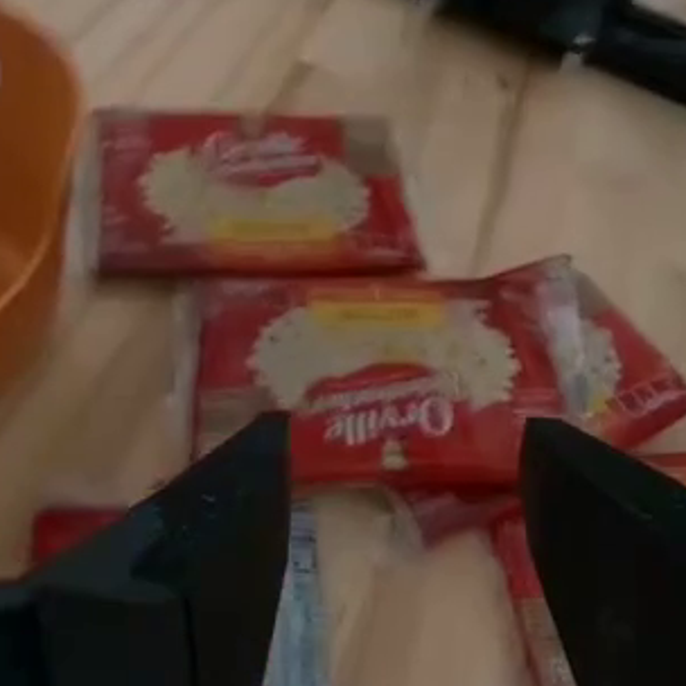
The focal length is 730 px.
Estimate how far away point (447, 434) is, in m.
0.299
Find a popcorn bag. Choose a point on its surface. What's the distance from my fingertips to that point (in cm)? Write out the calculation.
Where the fingertips would meet: pixel (418, 452), depth ~ 11.0 cm
Popcorn bag: pixel (247, 195), depth ~ 36.2 cm
Ahead = object depth - fingertip depth = 36.2 - 11.0 = 25.2 cm
Right of the fingertips ~ -6.1 cm
Down from the fingertips ~ -8.3 cm
Straight-line distance = sqrt(ahead**2 + right**2 + down**2) = sqrt(25.2**2 + (-6.1)**2 + (-8.3)**2) = 27.2 cm
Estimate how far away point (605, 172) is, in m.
0.467
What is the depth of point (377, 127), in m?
0.421
